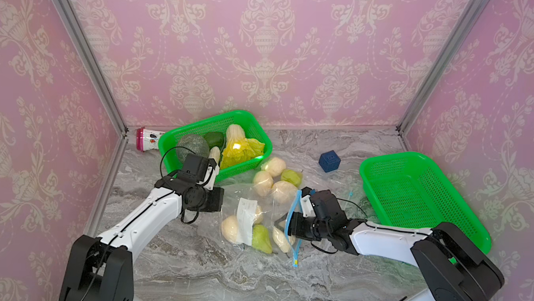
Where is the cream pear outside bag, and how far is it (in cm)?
(275, 166), 103.3 cm
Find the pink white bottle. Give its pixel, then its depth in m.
(146, 139), 1.094 m
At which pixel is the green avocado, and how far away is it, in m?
(213, 138), 1.116 m
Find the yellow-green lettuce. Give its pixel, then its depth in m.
(236, 152), 1.015 m
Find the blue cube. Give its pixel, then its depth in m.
(329, 161), 1.057 m
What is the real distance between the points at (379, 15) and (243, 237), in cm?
78.4
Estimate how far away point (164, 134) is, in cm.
108.1
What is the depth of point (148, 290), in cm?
82.8
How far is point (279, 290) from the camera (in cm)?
82.9
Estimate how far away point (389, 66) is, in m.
1.03
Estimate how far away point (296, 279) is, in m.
0.85
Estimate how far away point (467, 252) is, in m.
0.48
